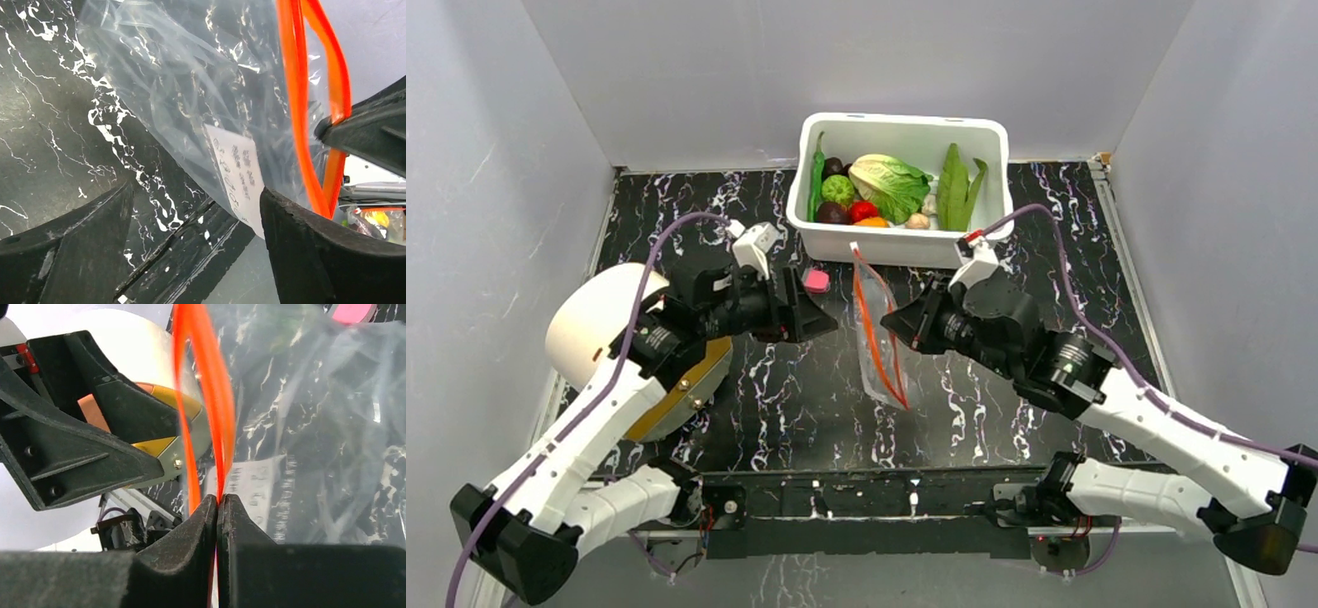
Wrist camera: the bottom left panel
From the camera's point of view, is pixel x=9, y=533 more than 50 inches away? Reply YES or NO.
NO
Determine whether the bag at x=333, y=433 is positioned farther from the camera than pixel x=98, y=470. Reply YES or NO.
YES
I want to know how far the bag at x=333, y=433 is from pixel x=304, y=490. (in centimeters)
around 8.5 centimeters
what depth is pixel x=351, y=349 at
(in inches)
around 15.2 inches
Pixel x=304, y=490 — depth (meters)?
around 0.409 meters
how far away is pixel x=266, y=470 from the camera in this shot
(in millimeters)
around 458 millimeters
